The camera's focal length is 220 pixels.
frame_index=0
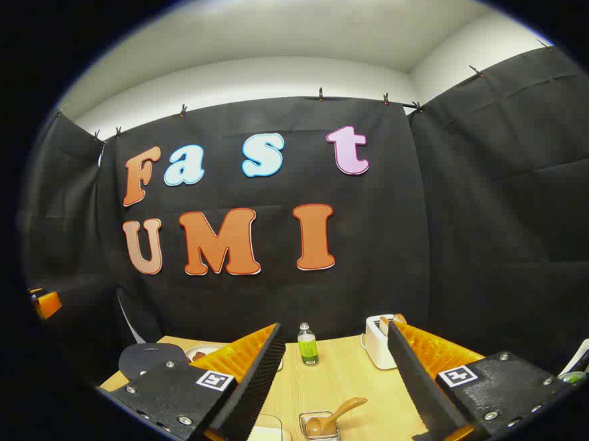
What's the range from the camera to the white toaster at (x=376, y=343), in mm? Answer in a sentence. I'd say 514 millimetres.
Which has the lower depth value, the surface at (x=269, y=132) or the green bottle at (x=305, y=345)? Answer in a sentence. It's the green bottle at (x=305, y=345).
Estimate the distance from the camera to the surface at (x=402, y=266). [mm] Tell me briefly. Around 896 millimetres.
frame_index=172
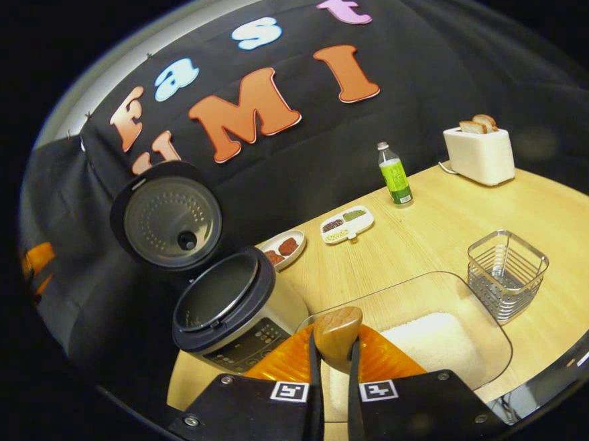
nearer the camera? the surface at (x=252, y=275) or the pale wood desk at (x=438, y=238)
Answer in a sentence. I'd say the surface at (x=252, y=275).
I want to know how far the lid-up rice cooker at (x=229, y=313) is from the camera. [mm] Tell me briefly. Somewhere near 264 millimetres.
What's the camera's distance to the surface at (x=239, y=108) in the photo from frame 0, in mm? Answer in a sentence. Its depth is about 975 millimetres.
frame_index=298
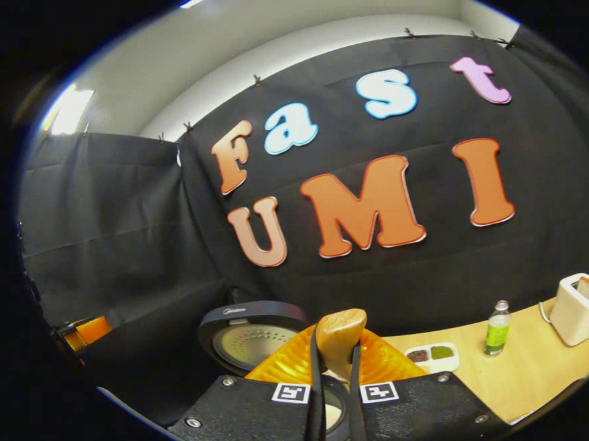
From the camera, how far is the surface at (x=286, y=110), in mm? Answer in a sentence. Its depth is about 780 millimetres.
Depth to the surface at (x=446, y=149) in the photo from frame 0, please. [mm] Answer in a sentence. The depth is 792 millimetres.
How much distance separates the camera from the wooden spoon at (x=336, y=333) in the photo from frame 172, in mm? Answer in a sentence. I'd estimate 90 millimetres.
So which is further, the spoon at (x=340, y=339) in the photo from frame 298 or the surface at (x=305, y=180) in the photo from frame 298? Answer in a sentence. I think the surface at (x=305, y=180) in the photo from frame 298.
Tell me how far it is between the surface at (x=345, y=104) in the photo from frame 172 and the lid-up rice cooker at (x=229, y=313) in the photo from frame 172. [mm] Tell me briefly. Looks like 782 millimetres.
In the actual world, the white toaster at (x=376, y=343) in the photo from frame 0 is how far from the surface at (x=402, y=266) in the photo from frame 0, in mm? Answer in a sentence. The distance is about 500 millimetres.
